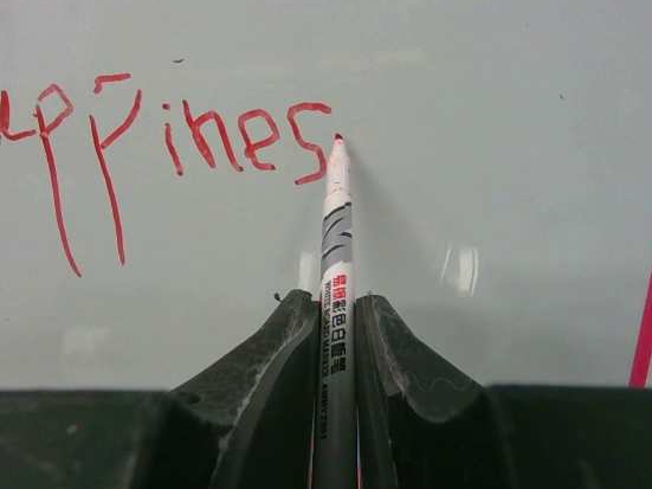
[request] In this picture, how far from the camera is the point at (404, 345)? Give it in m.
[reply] 0.098 meters
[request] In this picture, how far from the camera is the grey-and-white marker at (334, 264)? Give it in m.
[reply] 0.149 meters
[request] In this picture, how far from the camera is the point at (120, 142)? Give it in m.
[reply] 0.217 meters
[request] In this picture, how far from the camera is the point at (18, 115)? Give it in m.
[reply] 0.220 meters
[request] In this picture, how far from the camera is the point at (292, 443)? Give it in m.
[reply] 0.077 meters
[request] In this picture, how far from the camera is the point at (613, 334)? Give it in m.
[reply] 0.202 meters
